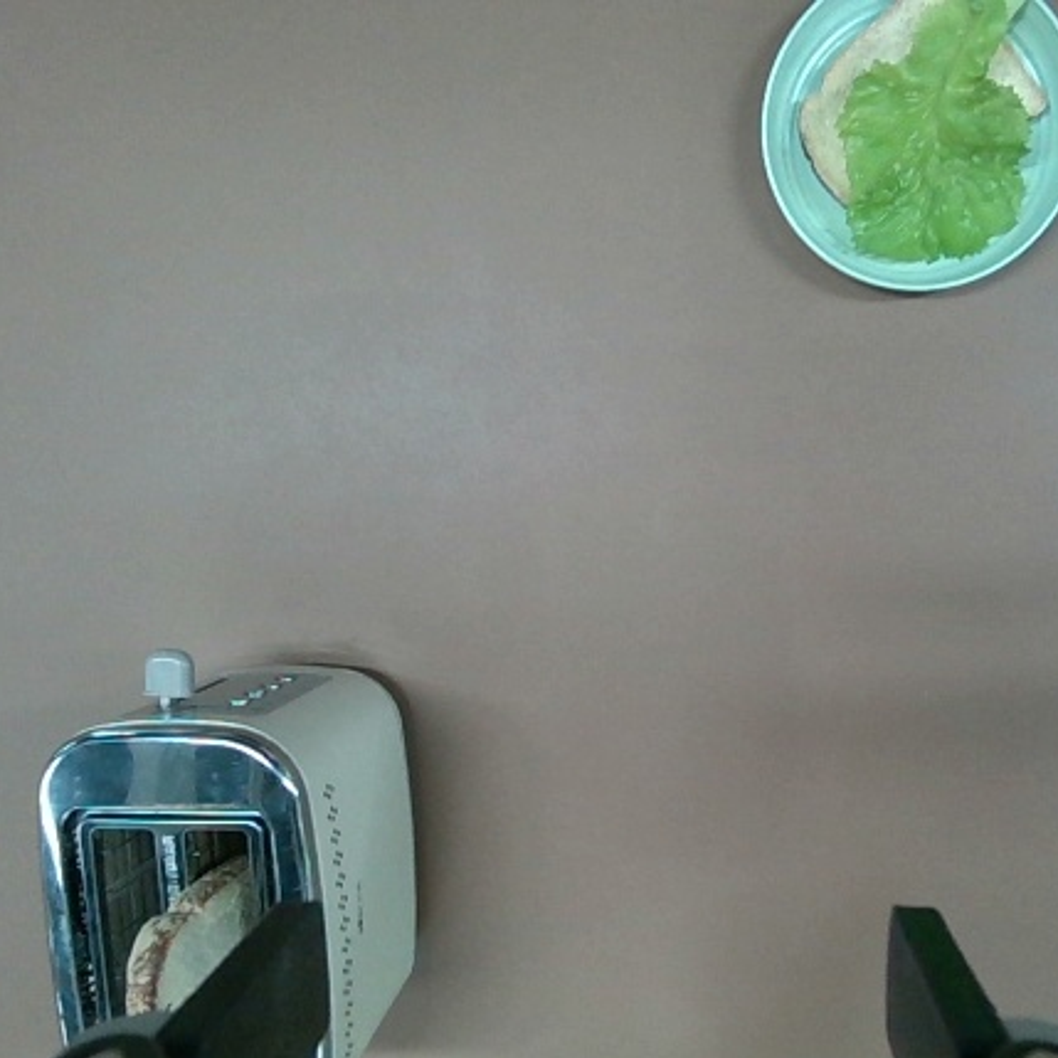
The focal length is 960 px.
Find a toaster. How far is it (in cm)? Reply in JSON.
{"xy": [245, 795], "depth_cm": 50.0}
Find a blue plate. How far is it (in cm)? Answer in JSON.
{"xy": [787, 171], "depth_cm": 59.8}
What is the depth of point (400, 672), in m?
0.67
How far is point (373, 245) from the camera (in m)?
0.63
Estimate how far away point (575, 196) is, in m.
0.62
